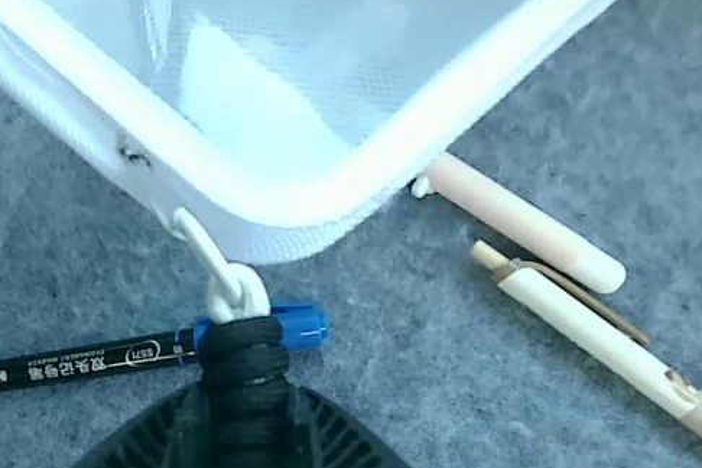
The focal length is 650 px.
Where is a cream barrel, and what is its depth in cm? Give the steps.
Location: (519, 224)
Endpoints: (513, 242), (533, 205)
Apparent span = √((533 − 513)² + (242 − 205)²) = 42 px
True span ≈ 1.2 cm
Distance = focal length × true span / apparent span = 650 × 1.2 / 42 = 18.6 cm
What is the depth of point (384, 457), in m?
0.104
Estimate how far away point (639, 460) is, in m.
0.192
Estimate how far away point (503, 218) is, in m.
0.197
